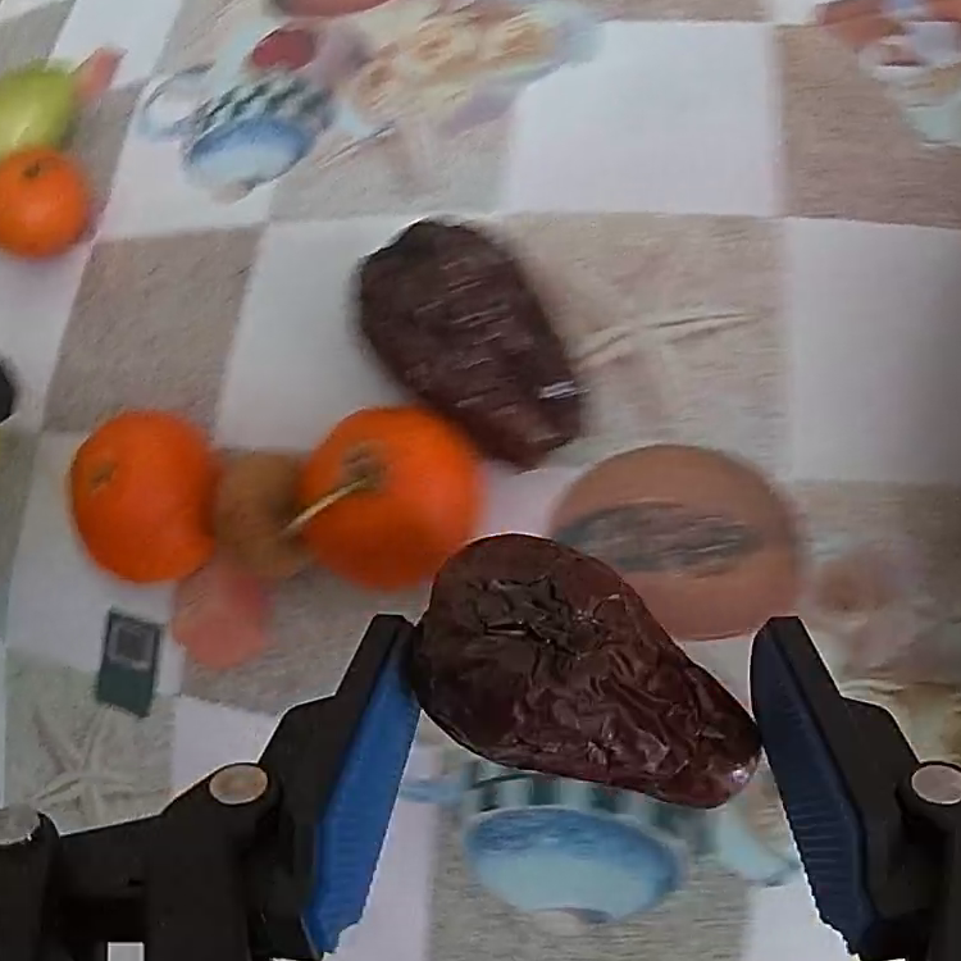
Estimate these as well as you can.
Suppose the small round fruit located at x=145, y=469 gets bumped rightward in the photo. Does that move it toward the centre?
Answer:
Yes
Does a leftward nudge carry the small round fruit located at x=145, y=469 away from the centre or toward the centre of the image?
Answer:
Away from the centre
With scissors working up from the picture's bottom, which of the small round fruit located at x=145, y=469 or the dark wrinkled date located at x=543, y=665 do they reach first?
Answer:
The dark wrinkled date
